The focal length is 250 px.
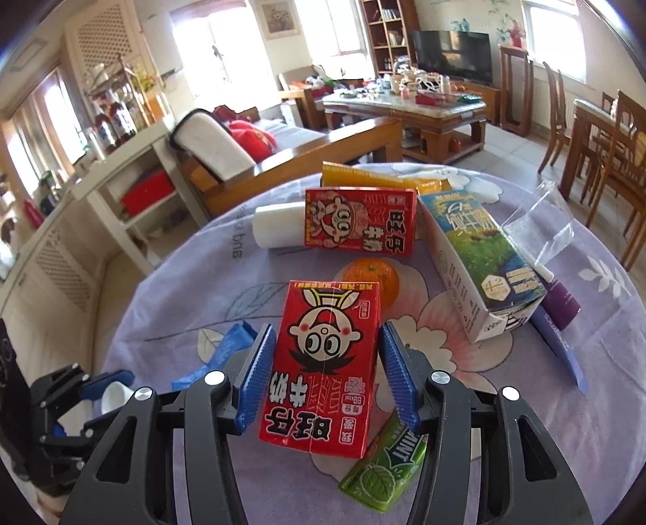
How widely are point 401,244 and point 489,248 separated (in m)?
0.07

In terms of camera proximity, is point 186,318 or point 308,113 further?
point 308,113

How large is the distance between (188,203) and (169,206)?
297 mm

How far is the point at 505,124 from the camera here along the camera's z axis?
6.461 ft

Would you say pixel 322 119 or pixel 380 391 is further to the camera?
pixel 322 119

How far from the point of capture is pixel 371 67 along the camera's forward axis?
10.144 ft

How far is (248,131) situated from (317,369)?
1084 millimetres

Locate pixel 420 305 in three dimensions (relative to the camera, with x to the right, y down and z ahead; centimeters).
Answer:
(7.1, 2.5, 17.3)

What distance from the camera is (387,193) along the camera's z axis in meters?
0.17

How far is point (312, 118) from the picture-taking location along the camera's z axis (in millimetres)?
2419

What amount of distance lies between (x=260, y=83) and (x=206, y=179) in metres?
2.84

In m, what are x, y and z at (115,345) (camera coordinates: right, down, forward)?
(-0.230, 0.081, 0.194)

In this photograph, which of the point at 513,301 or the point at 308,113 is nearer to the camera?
the point at 513,301

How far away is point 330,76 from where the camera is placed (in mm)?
2903

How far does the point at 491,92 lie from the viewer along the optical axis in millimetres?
1827

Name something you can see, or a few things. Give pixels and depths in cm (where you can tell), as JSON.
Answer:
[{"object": "purple tube", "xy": [559, 299]}, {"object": "yellow packet", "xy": [379, 177], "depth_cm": 21.3}, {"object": "clear bag", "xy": [541, 226]}, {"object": "red milk carton", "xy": [323, 363], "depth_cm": 10.9}, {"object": "white paper cup", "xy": [276, 226], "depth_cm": 21.8}, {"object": "green-and-blue milk box", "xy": [480, 262], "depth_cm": 13.4}]

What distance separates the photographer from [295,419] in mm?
98

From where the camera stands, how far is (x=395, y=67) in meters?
2.80
